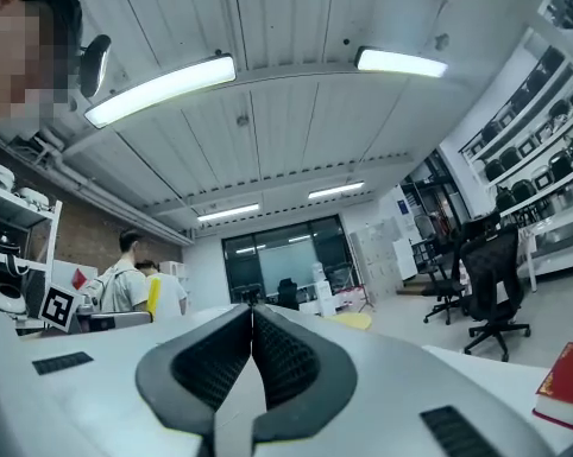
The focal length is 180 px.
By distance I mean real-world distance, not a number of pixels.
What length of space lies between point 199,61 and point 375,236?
4.94 meters

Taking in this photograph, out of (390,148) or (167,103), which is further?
(390,148)

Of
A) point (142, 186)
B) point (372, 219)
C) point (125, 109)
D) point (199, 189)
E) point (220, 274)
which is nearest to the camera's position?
point (125, 109)

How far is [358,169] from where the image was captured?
3.42 metres

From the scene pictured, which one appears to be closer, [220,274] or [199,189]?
[199,189]

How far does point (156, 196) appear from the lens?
104.84 inches

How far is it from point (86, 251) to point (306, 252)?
465.7cm

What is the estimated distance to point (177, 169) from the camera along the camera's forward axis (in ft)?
7.31

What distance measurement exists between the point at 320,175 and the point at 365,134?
3.487ft

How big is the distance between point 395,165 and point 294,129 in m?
2.57

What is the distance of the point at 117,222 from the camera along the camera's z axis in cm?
221.1

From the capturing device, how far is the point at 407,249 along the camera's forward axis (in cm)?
454.1

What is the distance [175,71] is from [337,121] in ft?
6.85

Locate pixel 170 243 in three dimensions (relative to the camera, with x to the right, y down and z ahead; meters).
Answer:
(-2.960, 0.439, 4.008)

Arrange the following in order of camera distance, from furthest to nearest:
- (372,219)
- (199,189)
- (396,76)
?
1. (372,219)
2. (199,189)
3. (396,76)

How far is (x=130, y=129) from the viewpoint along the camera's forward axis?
132.1 centimetres

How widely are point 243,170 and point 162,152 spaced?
1282 mm

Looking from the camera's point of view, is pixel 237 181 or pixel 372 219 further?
pixel 372 219

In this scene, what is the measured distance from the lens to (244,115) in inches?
69.47

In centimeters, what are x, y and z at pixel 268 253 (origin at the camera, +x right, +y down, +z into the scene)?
(-48.6, 67.7, 480.3)

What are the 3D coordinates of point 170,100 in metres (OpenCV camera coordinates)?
(-0.923, -1.075, 1.076)

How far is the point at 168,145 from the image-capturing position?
1.76 metres

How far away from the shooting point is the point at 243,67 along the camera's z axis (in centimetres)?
122.1
